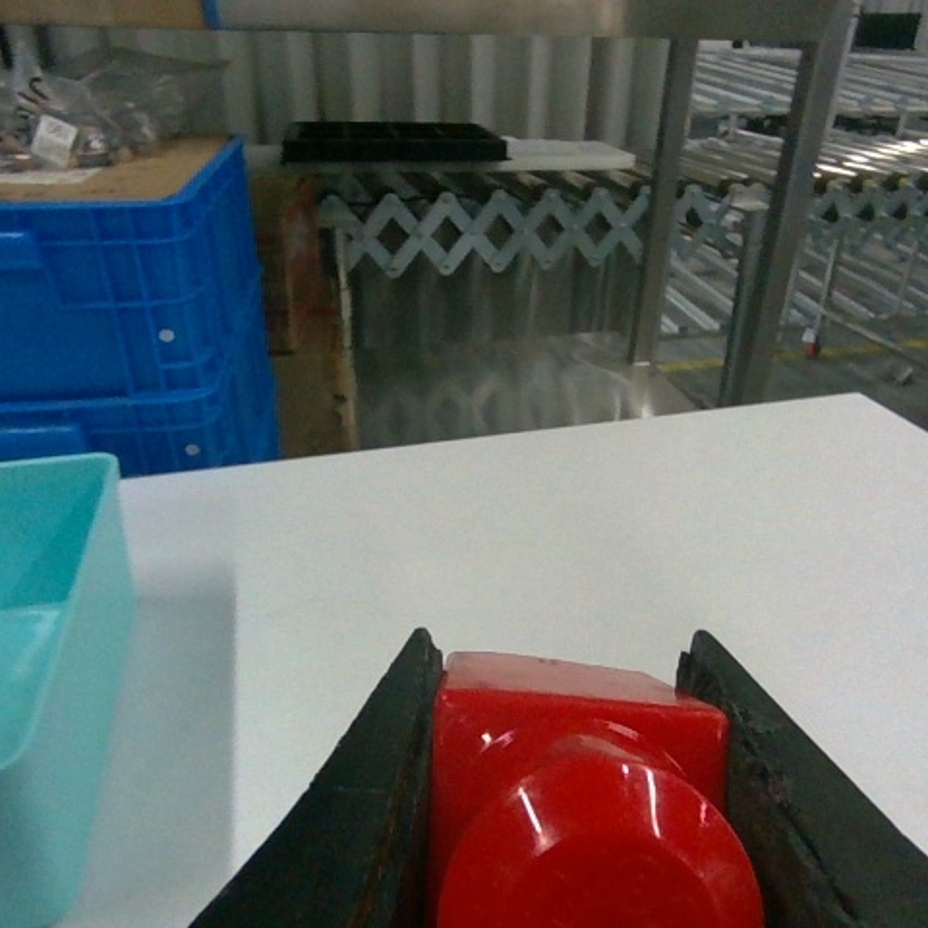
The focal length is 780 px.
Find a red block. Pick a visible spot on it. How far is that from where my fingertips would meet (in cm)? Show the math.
Where the fingertips would meet: pixel (551, 659), depth ≈ 10.1 cm
Red block: pixel (579, 774), depth ≈ 6.7 cm
Forward = object depth - fingertip depth = 6.7 - 10.1 = -3.4 cm
Right of the fingertips ≈ -0.1 cm
Down from the fingertips ≈ 0.2 cm
Straight-line distance = sqrt(forward^2 + right^2 + down^2) = sqrt((-3.4)^2 + (-0.1)^2 + 0.2^2) = 3.4 cm
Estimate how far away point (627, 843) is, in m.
0.06
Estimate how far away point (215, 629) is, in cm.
48.1
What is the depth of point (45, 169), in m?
0.75
